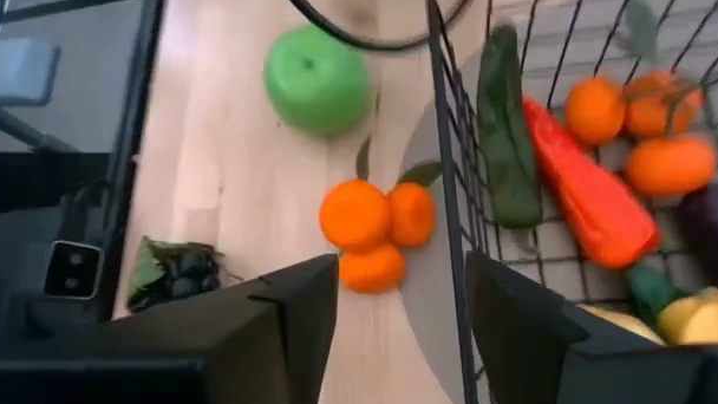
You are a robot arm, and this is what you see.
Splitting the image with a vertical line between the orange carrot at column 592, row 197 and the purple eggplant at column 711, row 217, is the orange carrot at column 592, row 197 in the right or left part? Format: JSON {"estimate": "left"}
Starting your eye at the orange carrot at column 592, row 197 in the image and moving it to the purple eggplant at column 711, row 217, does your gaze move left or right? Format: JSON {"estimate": "right"}
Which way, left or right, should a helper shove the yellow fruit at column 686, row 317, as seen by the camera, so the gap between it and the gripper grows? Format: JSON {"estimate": "right"}
